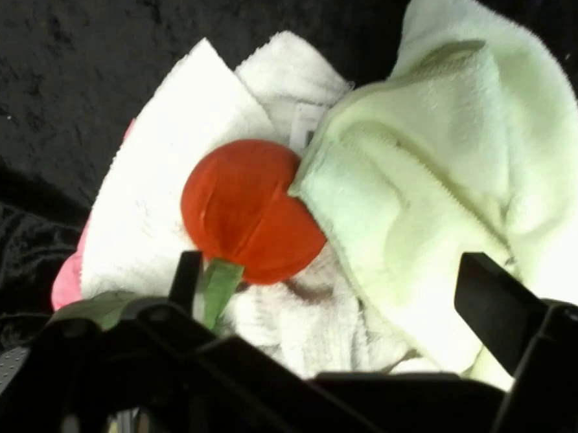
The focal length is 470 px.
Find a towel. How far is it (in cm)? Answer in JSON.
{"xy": [443, 175], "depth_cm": 25.0}
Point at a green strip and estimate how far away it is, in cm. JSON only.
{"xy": [224, 273], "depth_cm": 25.0}
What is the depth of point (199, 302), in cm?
14.2
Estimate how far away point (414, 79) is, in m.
0.239
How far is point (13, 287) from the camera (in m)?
0.371
